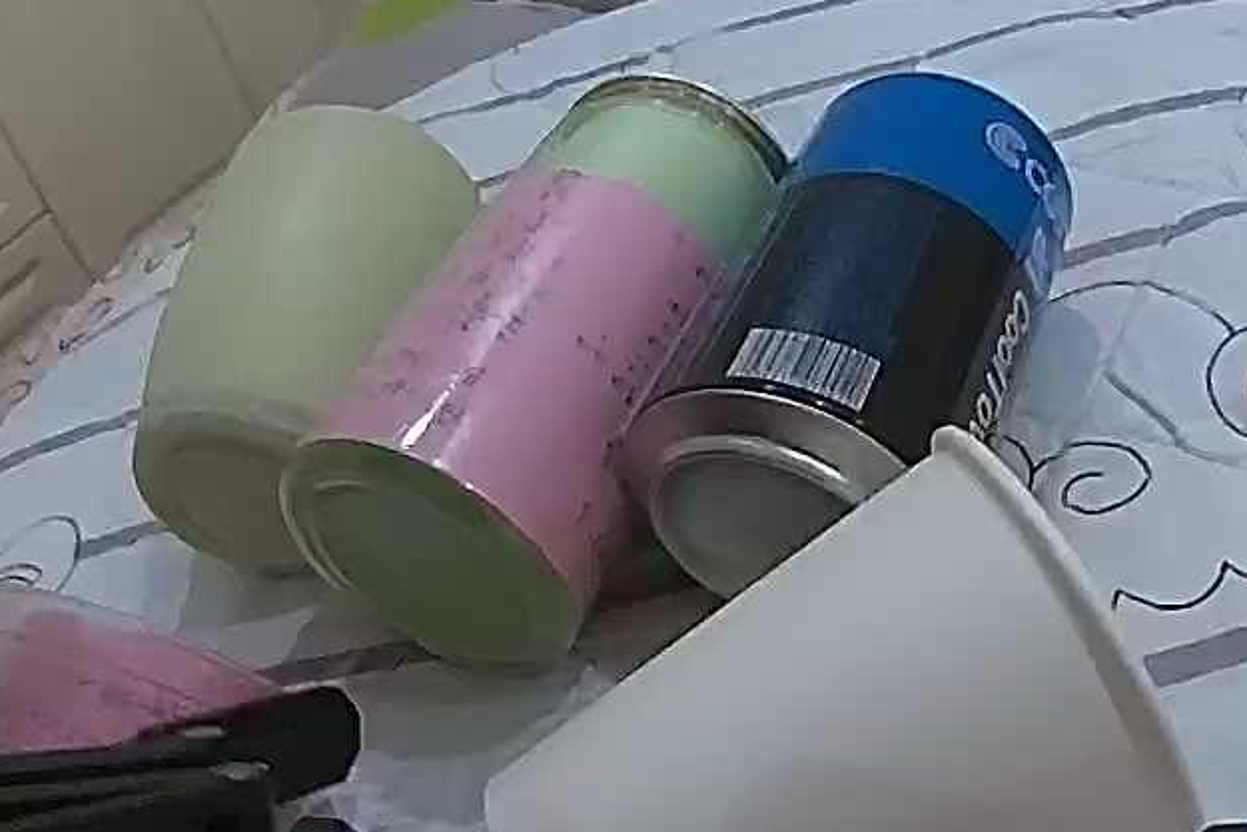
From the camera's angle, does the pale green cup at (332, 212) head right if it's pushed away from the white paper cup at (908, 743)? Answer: no
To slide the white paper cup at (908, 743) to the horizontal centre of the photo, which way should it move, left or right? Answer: left
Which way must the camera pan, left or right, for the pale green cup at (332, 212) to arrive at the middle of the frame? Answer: left
